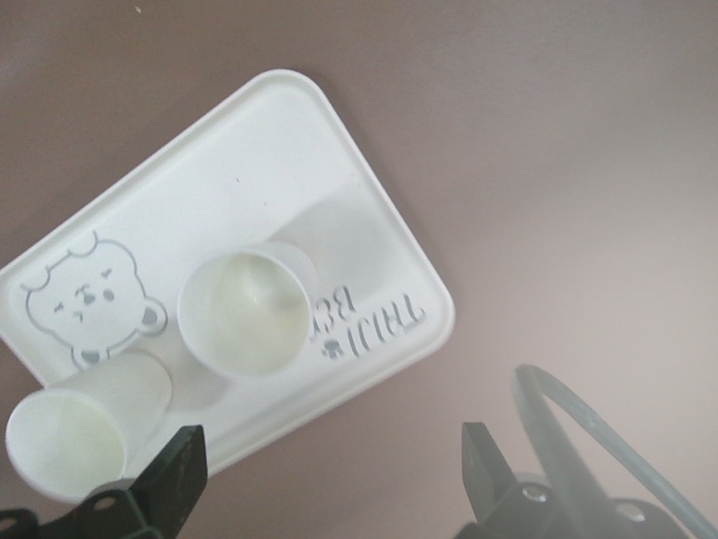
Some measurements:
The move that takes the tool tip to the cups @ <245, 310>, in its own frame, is 72 millimetres to the left, 14 millimetres up and 154 millimetres forward.
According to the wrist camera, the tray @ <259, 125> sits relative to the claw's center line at 142 millimetres up.
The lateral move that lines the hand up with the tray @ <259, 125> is 57 millimetres to the left.
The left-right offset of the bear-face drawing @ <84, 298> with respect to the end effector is 201 millimetres to the left.
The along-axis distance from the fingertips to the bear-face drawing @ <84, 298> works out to 174 millimetres.
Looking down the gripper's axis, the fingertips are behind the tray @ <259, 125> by 146 millimetres.
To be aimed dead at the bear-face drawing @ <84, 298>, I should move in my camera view up.
